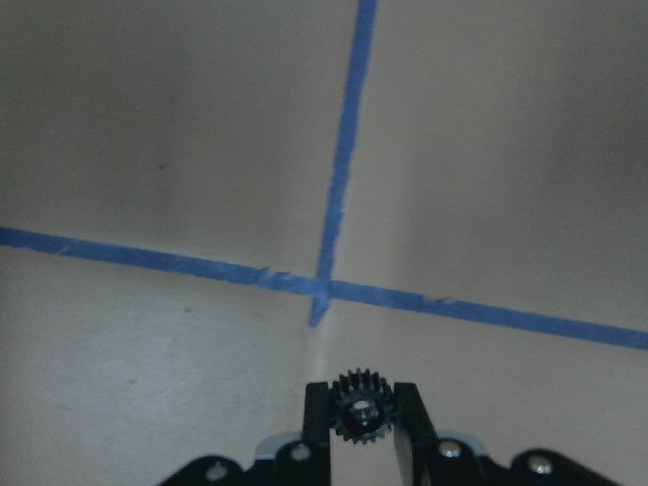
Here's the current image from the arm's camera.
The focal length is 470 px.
[INFO] small black toothed bearing gear visible: Yes.
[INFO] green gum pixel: Green gum not found.
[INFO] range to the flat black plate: Not found.
